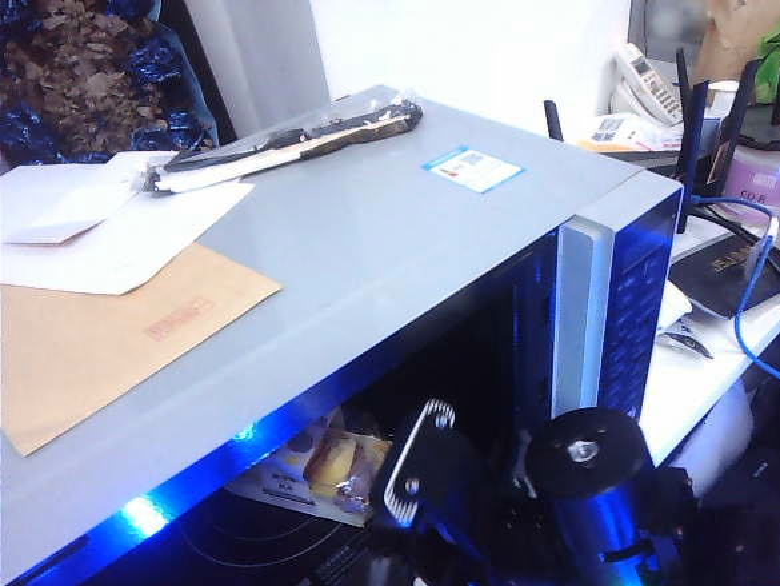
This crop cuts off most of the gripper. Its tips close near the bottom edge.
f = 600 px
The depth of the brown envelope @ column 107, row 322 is 327 millimeters.
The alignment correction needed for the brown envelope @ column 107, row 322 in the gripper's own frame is 171 millimeters left and 79 millimeters down.
